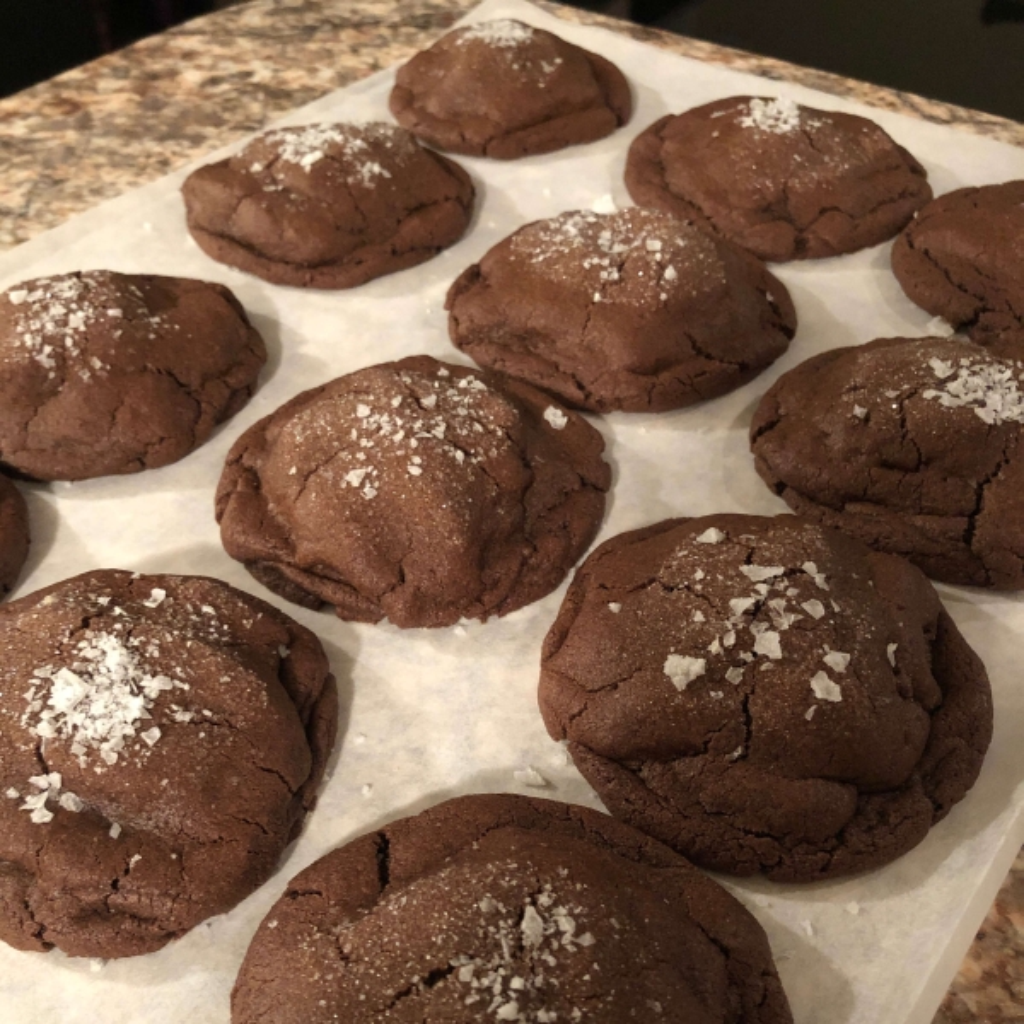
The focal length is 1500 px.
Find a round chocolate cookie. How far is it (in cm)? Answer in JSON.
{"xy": [765, 693], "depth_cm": 26.4}
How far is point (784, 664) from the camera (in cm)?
26.5
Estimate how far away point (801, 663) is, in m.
0.265
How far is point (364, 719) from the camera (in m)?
0.280
